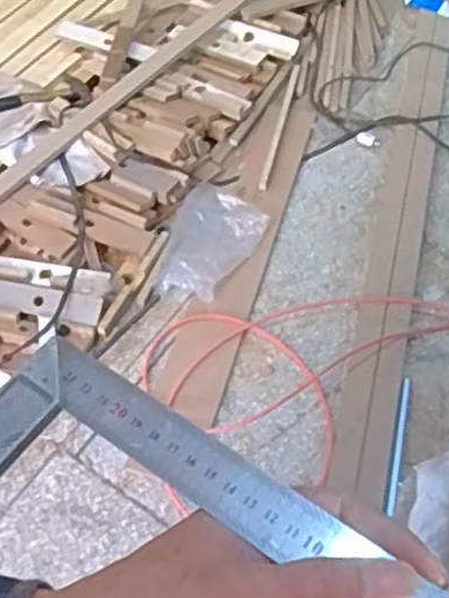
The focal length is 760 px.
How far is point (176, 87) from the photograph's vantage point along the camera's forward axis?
2043 millimetres

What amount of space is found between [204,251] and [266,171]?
0.310 metres

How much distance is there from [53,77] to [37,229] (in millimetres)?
563

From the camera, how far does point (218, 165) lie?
195.5 cm

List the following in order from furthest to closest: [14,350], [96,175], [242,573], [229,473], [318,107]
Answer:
[318,107] → [96,175] → [14,350] → [229,473] → [242,573]

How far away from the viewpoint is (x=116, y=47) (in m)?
2.150

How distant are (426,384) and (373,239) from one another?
394mm

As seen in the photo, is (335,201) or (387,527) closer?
(387,527)

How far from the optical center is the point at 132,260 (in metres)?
1.775

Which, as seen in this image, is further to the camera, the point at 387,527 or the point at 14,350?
the point at 14,350

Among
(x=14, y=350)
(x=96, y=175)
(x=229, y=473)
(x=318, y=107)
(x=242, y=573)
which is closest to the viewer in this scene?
(x=242, y=573)

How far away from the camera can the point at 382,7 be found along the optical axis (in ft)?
7.681

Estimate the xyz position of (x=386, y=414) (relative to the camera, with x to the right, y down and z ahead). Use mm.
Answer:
(327, 232, 1565)

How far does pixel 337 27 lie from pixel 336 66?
0.188 meters

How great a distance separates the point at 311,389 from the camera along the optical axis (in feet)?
5.236

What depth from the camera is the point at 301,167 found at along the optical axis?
6.438 feet

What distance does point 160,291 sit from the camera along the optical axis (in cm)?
173.4

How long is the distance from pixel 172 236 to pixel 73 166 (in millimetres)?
328

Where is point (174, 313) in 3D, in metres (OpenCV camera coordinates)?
(-0.113, 0.032, 1.723)

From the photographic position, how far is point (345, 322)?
1.687m

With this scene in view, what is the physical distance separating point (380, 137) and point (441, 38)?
48.2 cm

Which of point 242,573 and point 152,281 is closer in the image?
point 242,573

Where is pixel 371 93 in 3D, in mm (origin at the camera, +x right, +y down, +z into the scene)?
(416, -582, 2128)
